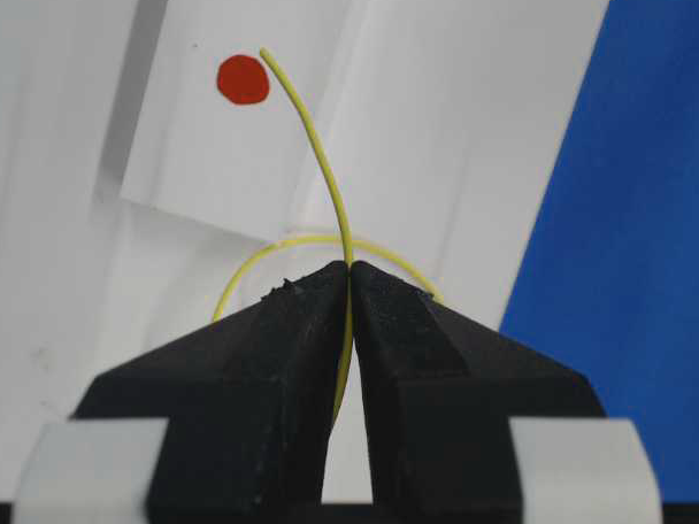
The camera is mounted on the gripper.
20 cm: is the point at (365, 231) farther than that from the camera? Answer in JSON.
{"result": true}
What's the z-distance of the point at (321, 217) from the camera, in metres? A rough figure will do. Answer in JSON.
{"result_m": 0.27}
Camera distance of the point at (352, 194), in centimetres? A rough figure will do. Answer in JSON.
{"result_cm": 27}
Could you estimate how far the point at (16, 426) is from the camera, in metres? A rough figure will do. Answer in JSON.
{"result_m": 0.28}
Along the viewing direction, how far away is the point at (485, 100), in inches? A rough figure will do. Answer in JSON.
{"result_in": 10}
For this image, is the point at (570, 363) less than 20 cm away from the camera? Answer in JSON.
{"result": false}
